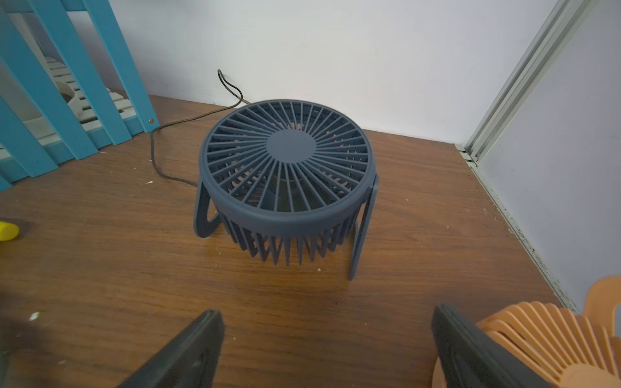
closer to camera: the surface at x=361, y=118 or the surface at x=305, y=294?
The surface at x=305, y=294 is in front.
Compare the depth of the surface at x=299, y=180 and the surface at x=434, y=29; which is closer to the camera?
The surface at x=299, y=180, I think.
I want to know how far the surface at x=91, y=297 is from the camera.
Somewhere near 17.3 centimeters.
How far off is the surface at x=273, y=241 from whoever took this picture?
14.4 centimeters from the camera.
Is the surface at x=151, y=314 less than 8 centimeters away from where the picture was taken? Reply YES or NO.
NO.
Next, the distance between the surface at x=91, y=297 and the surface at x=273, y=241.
Roughly 16.1 centimeters in a straight line.
